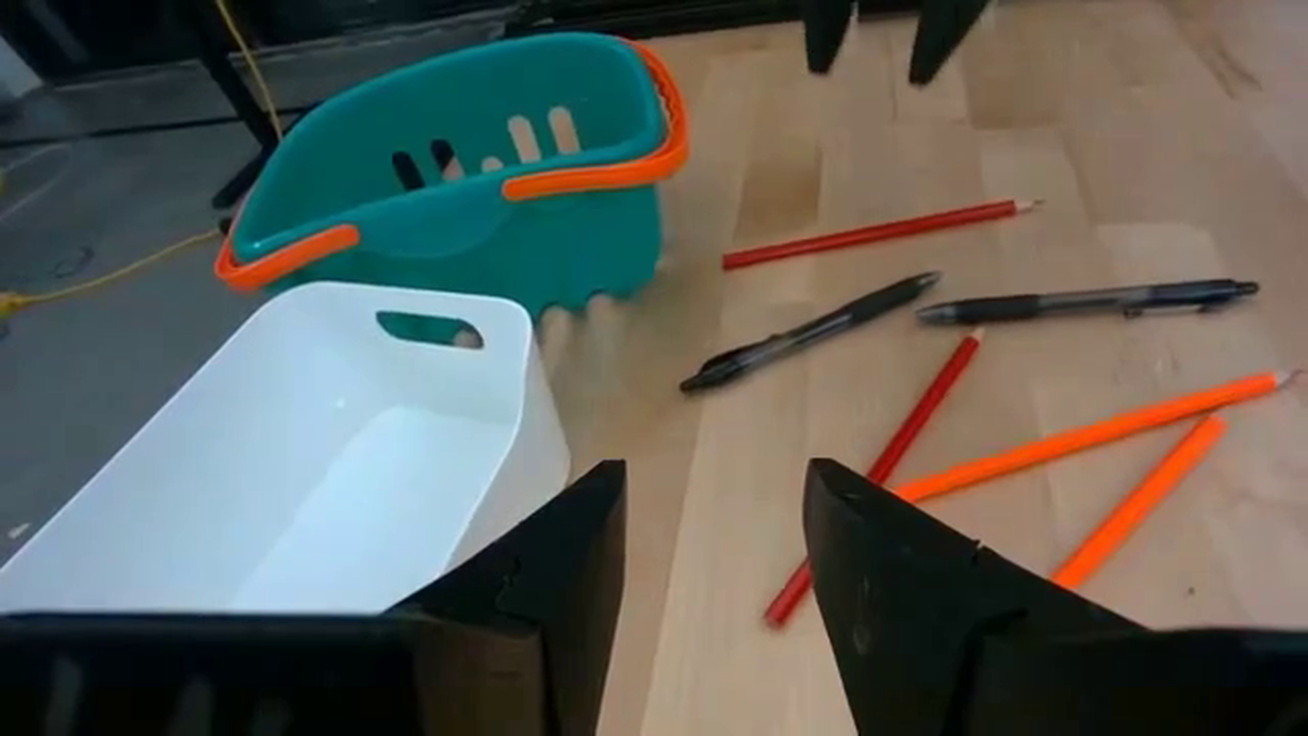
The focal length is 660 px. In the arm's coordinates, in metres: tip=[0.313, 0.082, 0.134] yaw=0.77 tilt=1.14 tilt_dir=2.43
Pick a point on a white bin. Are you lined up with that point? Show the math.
White bin: at (268, 471)
Where the gripper would land if lowered straight down: below the image
Error right in the image ~ -0.208 m
Error up in the image ~ 0.111 m
Image right, in the arm's axes = (cos(yaw), sin(yaw)) = (cos(0.77), sin(0.77)) = (0.718, 0.696)
Image up, in the arm's axes = (-sin(yaw), cos(yaw)) = (-0.696, 0.718)
Move = error right * image right + error up * image up = -0.208 * (0.718, 0.696) + 0.111 * (-0.696, 0.718) = (-0.227, -0.065) m
Goal = tip + move = (0.313, 0.082) + (-0.227, -0.065) = (0.086, 0.017) m
Length of the move = sqrt((-0.227)**2 + (-0.065)**2) = 0.236 m
Lined up (within 0.02 m)? 0.236 >= 0.02, so no
